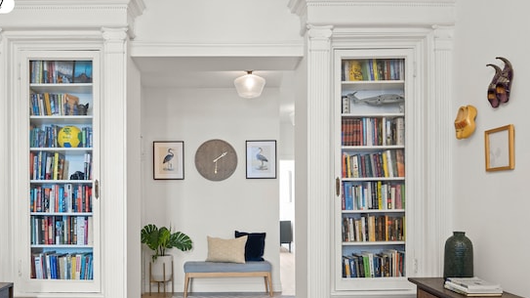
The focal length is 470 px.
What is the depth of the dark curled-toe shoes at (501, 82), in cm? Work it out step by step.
Edges: (496, 56), (497, 108)
Actual size ≈ 31.6 cm
Size in the image = √((497 - 496)² + (108 - 56)²) = 52 px
Depth = focal length × actual size / size in the image = 470 × 31.6 / 52 = 285.6 cm
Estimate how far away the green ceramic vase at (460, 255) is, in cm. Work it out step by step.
Edges: (458, 231), (458, 277)
Actual size ≈ 30.7 cm
Size in the image = 277 - 231 = 46 px
Depth = focal length × actual size / size in the image = 470 × 30.7 / 46 = 313.7 cm
